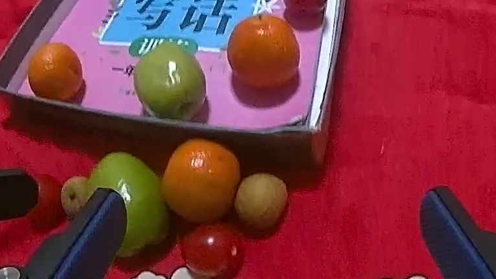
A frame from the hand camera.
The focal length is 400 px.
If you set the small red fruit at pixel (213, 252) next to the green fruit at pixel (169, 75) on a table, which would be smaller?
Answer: the small red fruit
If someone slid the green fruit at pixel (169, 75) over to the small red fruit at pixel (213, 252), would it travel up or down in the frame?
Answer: down
